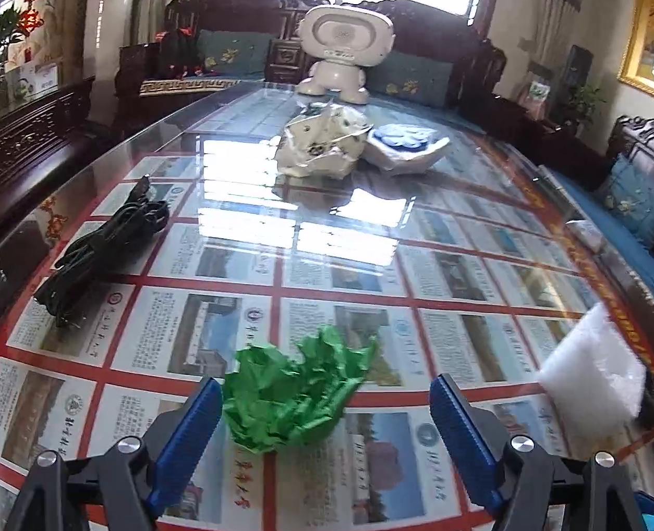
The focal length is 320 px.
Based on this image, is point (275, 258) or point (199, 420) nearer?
point (199, 420)

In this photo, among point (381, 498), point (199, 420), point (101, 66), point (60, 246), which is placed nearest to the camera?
point (199, 420)

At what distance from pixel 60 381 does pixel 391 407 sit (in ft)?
0.667

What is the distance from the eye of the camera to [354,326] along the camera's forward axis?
0.213 metres

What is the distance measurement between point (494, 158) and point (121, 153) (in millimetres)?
812

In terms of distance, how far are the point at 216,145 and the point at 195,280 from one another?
286 millimetres

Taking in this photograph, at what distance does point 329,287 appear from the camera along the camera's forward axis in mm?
237

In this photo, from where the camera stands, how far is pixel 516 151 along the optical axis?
940 mm

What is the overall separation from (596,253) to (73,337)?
72.3 cm

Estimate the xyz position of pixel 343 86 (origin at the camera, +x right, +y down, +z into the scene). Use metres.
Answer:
(0.046, -0.514, 0.815)

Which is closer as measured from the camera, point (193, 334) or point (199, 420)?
point (199, 420)

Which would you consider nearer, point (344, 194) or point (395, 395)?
point (395, 395)

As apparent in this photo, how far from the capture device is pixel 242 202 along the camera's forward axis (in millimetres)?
310

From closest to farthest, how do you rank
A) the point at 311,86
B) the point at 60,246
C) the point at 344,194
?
1. the point at 60,246
2. the point at 344,194
3. the point at 311,86

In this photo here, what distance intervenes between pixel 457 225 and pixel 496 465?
334 millimetres

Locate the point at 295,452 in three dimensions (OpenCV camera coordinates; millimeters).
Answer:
(-16, 93, 141)

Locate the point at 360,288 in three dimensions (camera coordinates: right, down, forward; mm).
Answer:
(26, 17, 243)

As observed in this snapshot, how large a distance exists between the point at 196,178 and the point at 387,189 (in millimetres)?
230

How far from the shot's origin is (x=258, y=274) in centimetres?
23.5

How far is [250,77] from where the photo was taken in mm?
1434

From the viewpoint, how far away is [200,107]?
602 mm

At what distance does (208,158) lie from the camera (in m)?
0.385

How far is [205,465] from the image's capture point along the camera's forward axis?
0.125 metres
